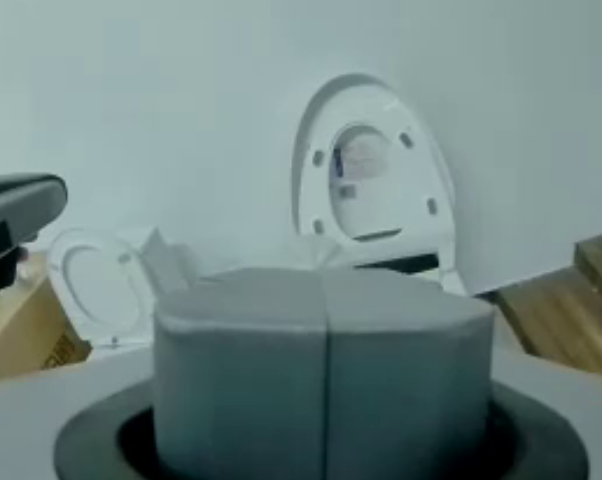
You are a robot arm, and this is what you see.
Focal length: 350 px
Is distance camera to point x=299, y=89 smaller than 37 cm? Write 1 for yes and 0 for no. 0
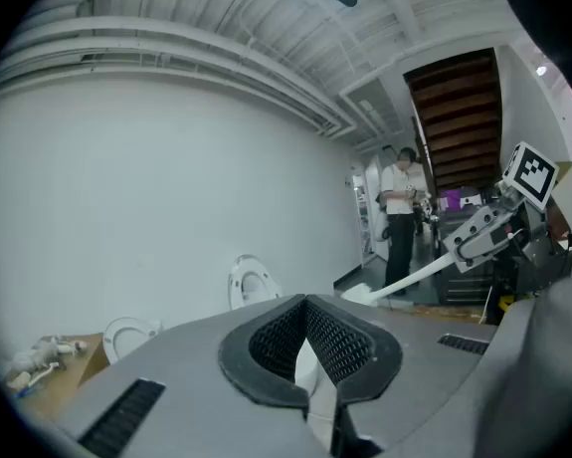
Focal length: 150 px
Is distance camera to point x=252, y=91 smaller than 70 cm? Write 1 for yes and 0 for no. 0
